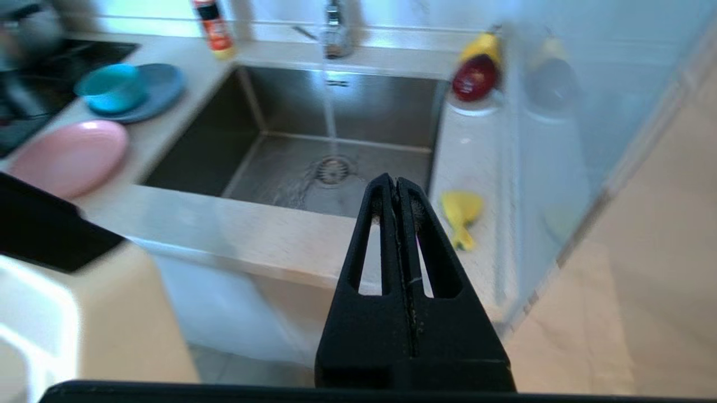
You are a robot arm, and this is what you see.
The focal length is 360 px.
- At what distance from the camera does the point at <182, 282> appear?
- 67.8 centimeters
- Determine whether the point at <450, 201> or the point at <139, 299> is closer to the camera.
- the point at <139, 299>
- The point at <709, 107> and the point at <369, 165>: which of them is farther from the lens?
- the point at <369, 165>
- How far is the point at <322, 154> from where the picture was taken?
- 96.0 centimeters
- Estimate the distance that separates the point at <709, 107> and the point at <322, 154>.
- 82.8 centimeters
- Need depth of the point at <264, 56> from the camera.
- 87.6 centimeters
